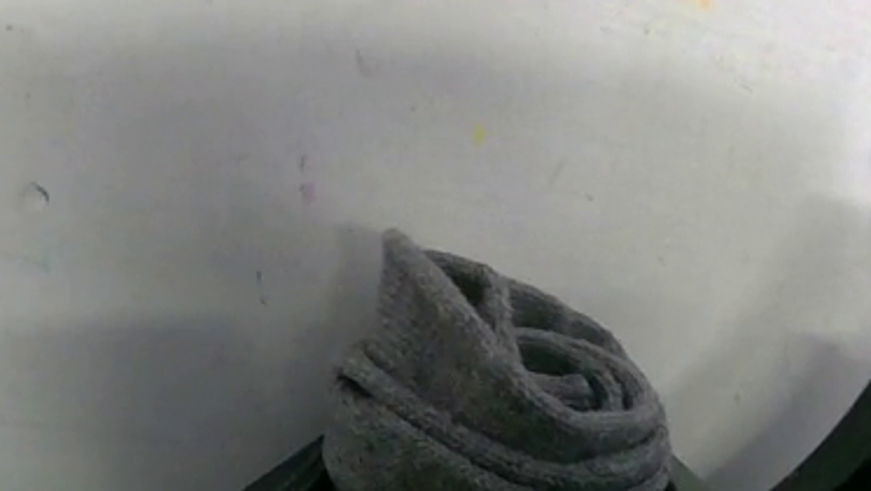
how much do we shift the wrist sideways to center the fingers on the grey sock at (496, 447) About 0.3 cm right.
